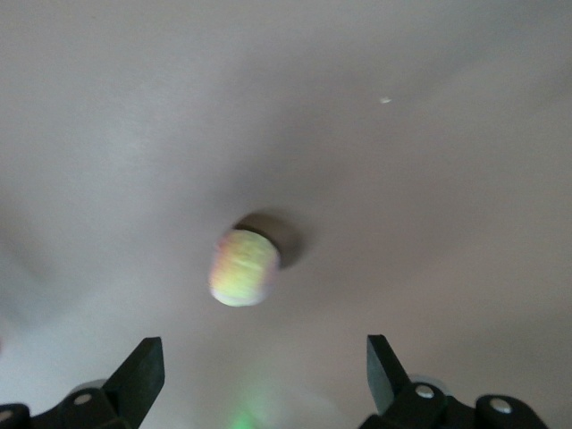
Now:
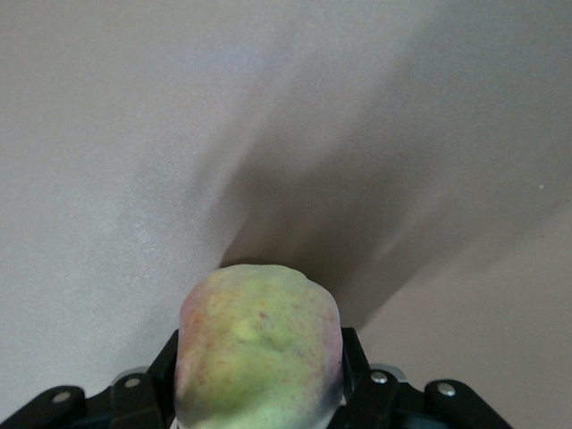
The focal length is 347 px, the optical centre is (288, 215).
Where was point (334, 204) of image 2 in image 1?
[291, 215]
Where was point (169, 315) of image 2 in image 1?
[208, 237]
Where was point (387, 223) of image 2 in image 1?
[311, 228]
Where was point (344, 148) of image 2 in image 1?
[301, 196]
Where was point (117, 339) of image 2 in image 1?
[181, 241]
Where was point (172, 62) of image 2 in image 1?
[239, 145]
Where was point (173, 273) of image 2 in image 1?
[215, 221]
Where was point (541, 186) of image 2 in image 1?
[375, 232]
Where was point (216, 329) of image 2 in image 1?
[234, 254]
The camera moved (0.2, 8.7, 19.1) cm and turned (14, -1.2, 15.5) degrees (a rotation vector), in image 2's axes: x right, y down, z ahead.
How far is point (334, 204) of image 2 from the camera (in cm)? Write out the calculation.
In image 1: (291, 215)
Lens distortion: small
With the camera's turn undone = (291, 215) rotated by (-14, 1.2, -15.5) degrees = (310, 299)
Disparity in y = 299 - 204 = 95 px
Pixels from centre = 299 - 215 = 84 px
Depth = (focal length × move down - pixels from centre × move ahead) / disparity = (347 × 8.7 - 84 × 19.1) / 95 = (3018.9 - 1604.4) / 95 = 1414.5 / 95 = 14.9 cm
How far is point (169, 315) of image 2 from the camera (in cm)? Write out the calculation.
In image 1: (208, 237)
Lens distortion: small
With the camera's turn undone = (208, 237) rotated by (-14, 1.2, -15.5) degrees = (232, 345)
Disparity in x = 232 - 169 = 63 px
Pixels from centre = 232 - 288 = -56 px
Depth = (focal length × move right - pixels from centre × move ahead) / disparity = (347 × 0.2 - (-56) × 19.1) / 63 = (69.4 - (-1069.6)) / 63 = 1139 / 63 = 18.1 cm
